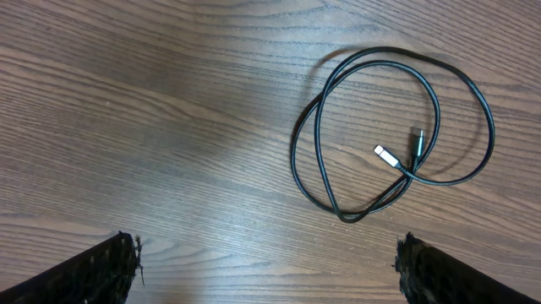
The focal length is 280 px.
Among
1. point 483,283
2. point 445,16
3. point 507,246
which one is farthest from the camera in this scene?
point 507,246

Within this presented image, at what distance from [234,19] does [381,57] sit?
14.4 centimetres

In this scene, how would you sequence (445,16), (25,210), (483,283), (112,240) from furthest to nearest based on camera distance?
(25,210)
(445,16)
(112,240)
(483,283)

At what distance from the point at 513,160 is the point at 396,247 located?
0.171 metres

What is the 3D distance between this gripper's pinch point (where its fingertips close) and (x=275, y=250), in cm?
24.8

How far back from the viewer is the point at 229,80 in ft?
0.849

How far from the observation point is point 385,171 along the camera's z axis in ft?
1.012

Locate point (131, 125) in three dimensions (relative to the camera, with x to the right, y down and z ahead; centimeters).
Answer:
(-13.5, -2.6, 26.3)

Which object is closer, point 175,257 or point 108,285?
point 108,285

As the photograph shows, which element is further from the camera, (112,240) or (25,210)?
(25,210)

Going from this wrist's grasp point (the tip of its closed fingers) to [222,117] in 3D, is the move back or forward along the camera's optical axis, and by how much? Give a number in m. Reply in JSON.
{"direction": "forward", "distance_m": 0.175}

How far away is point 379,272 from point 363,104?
0.740 feet

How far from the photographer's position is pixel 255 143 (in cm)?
28.2

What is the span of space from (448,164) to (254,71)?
0.244 m

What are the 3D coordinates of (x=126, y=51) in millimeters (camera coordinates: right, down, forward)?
(-129, -90, 241)

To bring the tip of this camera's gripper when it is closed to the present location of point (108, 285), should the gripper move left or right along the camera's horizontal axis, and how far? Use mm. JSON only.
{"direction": "left", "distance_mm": 48}

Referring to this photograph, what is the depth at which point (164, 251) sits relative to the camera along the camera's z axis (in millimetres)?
313

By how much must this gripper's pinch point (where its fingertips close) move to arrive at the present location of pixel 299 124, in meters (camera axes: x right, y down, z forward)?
(0.029, -0.062, 0.185)

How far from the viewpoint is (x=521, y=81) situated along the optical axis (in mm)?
290

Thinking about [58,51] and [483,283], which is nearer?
[483,283]

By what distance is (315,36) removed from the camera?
254mm

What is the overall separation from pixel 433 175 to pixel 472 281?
0.288 m

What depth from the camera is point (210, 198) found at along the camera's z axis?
297 mm

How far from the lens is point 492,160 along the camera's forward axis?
318 millimetres

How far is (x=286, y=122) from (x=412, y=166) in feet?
0.500

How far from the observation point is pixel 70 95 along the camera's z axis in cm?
24.8

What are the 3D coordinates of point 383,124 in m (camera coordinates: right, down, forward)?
(0.118, -0.030, 0.290)
